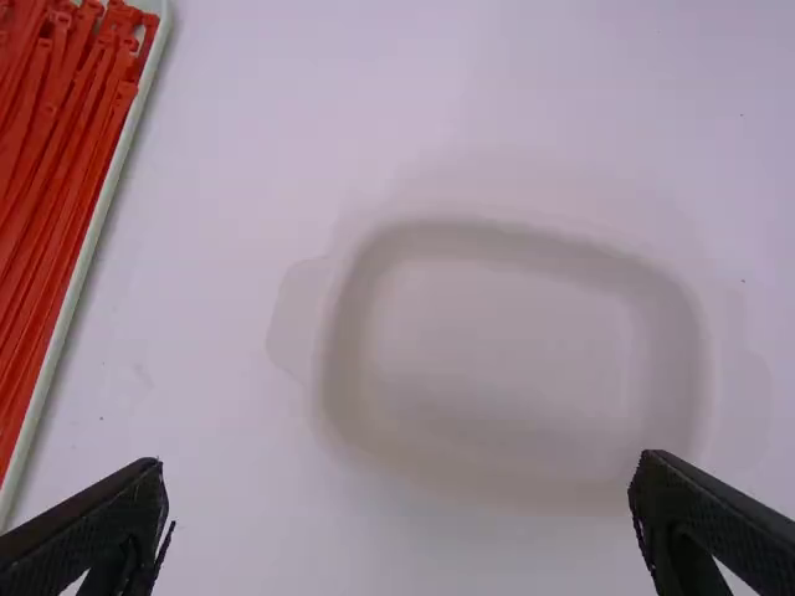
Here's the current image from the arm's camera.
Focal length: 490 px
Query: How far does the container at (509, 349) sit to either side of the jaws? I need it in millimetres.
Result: 60 mm right.
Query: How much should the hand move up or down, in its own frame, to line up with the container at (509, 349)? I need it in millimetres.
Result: 69 mm down.
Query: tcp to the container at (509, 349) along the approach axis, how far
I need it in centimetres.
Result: 16.5 cm.
